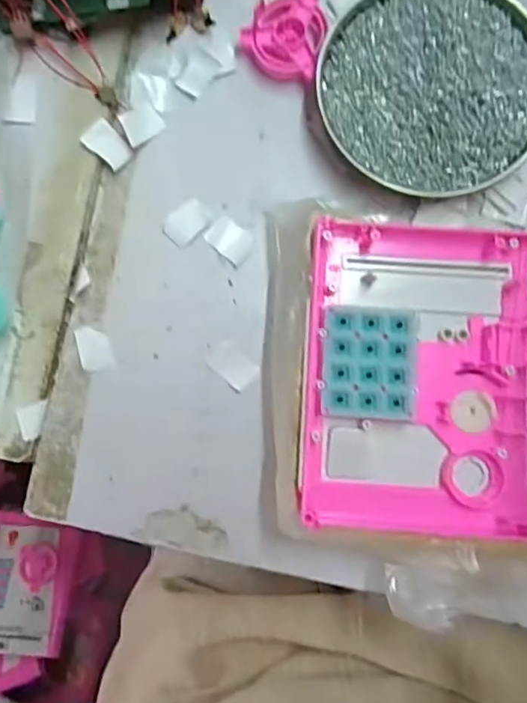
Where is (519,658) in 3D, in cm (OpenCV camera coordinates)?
(17.5, 21.0, 40.4)

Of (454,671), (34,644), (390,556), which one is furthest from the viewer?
(34,644)

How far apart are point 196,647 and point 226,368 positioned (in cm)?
20.6

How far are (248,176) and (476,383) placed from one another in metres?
0.185

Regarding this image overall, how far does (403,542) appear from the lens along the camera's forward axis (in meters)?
0.305

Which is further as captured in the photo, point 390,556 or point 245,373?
point 245,373

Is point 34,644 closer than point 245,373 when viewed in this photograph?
No

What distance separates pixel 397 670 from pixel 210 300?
276 millimetres

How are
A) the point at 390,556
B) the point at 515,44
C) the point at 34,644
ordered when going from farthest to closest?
1. the point at 34,644
2. the point at 515,44
3. the point at 390,556

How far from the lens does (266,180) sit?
352mm

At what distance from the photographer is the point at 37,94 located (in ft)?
1.113

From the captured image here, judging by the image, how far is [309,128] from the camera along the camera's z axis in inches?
13.91

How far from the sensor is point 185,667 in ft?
1.304

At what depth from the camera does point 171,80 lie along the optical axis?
349 mm

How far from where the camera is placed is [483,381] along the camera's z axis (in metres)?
0.318

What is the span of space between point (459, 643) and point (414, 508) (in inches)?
6.08

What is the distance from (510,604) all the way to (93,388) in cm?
27.5

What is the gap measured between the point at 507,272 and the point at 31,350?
0.281 meters

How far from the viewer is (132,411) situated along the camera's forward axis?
341mm

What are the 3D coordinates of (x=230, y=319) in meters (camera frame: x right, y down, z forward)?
(-0.021, -0.020, 0.345)

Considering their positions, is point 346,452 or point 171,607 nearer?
point 346,452

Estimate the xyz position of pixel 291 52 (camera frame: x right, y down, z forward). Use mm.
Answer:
(17, -186, 342)

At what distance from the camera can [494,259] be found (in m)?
0.322
